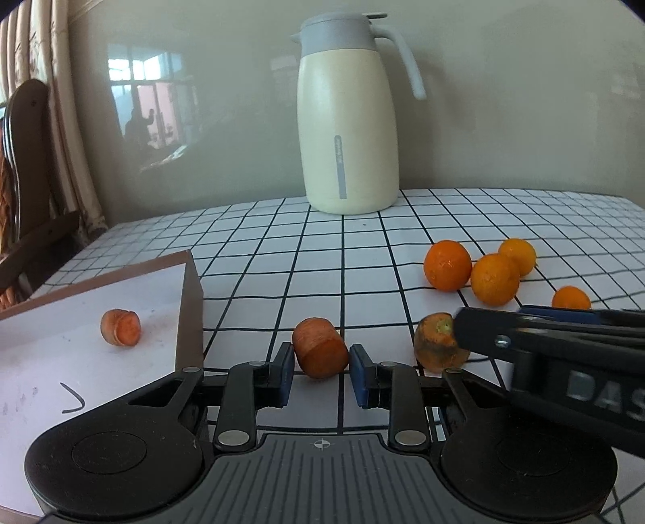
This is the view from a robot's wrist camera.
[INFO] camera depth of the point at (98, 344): 204 mm
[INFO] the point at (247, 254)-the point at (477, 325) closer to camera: The point at (477, 325)
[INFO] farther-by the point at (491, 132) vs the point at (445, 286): 207 mm
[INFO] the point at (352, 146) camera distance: 336 mm
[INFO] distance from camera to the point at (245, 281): 273 mm
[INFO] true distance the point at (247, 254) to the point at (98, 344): 183 mm
